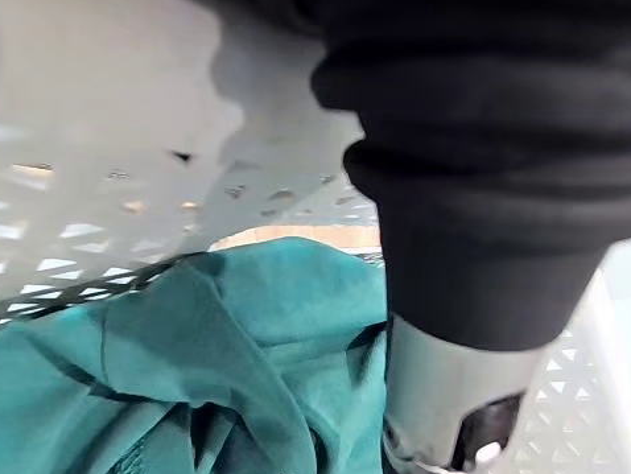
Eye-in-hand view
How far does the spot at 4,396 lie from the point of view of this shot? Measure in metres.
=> 0.103
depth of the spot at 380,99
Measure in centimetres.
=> 5.0
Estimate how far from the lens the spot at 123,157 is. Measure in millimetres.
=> 62
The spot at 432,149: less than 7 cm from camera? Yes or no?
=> yes
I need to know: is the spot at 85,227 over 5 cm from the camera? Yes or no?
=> yes
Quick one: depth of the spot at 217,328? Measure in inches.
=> 4.4
